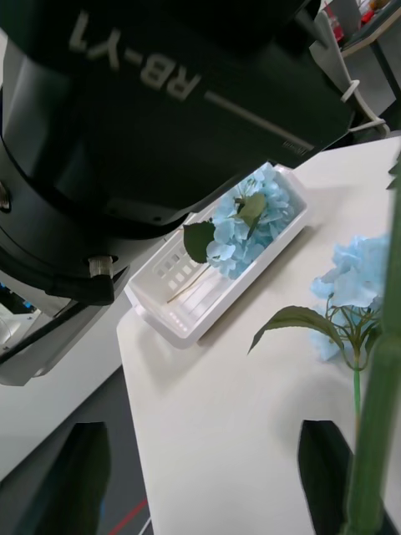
More than 3 centimeters wide: is that true of the big leaf at [195, 238]? Reply YES or NO.
=> YES
For this image, determine the depth of the big leaf at [195, 238]. Measure in centimetres. Roughly is fine. Digits only.
=> 63
I'd like the real length of the big leaf at [195, 238], please. Measure in centimetres. Roughly is fine. Digits only.
=> 8
